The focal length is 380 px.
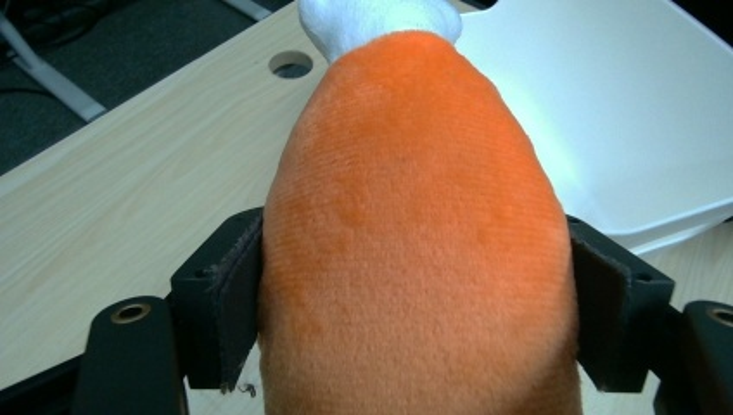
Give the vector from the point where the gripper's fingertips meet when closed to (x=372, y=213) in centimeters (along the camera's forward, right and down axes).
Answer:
(-4.6, -0.9, -0.6)

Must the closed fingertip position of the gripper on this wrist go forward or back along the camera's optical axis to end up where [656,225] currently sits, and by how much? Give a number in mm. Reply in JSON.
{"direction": "forward", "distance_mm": 138}

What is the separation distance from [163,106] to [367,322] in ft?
1.28

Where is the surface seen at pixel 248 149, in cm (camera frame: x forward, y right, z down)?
(35.3, -11.2, -5.5)

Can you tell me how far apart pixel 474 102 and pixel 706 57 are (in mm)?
281

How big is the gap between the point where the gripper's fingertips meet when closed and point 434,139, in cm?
4.7

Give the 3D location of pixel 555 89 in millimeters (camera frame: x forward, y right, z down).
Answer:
(363, 184, -115)

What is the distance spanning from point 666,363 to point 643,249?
310 millimetres

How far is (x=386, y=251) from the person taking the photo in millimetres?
65

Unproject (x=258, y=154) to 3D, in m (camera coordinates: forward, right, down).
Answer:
(0.351, -0.101, -0.050)

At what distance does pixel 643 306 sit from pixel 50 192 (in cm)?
40.6

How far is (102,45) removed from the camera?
134.5 cm

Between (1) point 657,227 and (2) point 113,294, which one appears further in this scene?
(2) point 113,294

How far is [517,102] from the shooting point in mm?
396

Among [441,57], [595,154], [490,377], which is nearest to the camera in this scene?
[490,377]

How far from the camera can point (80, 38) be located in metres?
1.35

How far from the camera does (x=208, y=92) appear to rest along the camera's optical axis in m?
0.39

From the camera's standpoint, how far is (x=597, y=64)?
0.32m

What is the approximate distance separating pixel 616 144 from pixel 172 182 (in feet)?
1.27

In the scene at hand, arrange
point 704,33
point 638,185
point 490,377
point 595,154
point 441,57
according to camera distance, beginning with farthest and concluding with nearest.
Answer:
point 595,154 > point 638,185 > point 704,33 > point 441,57 > point 490,377

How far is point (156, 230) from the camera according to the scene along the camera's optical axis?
30.5 centimetres

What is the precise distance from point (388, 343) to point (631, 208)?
13.35 inches

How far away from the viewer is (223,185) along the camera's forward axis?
331 mm

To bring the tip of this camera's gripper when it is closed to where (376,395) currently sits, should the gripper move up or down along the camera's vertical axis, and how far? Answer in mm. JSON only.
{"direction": "down", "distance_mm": 22}

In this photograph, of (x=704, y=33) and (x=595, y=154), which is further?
(x=595, y=154)

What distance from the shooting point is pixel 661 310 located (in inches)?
2.59

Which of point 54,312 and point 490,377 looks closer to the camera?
point 490,377
